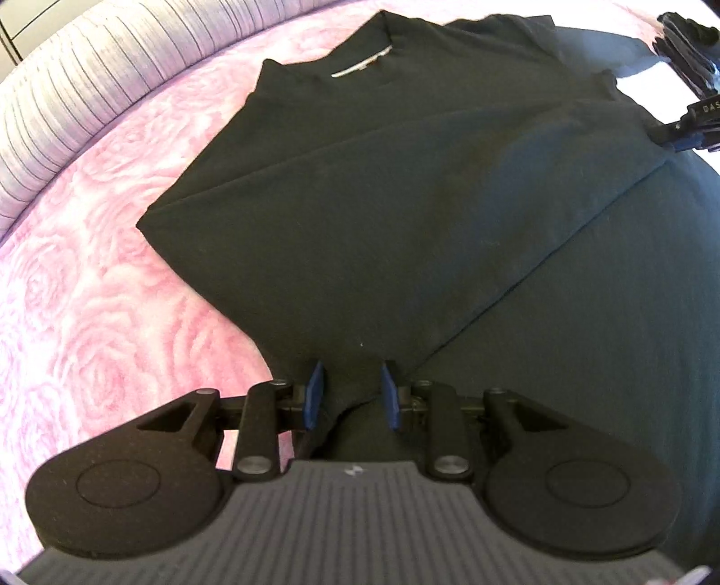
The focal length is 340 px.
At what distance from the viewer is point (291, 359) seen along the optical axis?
17.3cm

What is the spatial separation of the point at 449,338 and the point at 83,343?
0.866 ft

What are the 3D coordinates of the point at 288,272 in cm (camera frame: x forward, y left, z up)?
(18.8, 3.8, 1.0)

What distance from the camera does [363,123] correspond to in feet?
0.738

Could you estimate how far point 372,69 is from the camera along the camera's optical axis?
0.267 meters

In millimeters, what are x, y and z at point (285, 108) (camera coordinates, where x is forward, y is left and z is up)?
(248, 58, 152)

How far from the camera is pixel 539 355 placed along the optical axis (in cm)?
16.5

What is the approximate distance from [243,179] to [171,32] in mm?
266

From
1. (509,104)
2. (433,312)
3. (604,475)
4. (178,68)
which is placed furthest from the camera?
(178,68)

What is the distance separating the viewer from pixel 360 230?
19.0 centimetres

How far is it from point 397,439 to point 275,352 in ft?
0.260

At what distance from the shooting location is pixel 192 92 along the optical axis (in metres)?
0.287

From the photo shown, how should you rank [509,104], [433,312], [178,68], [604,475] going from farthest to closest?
[178,68], [509,104], [433,312], [604,475]

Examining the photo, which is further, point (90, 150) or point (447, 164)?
point (90, 150)

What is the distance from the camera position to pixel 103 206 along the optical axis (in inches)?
9.19

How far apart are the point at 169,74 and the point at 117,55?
75 mm

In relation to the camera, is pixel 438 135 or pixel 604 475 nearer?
pixel 604 475

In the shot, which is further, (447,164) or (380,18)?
(380,18)

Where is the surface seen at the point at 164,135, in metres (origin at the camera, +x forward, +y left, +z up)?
(0.262, 0.184, 0.150)

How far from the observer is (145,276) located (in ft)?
0.703

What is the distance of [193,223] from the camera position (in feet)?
0.685

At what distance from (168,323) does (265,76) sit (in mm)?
238

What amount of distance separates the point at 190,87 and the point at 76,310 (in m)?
0.260
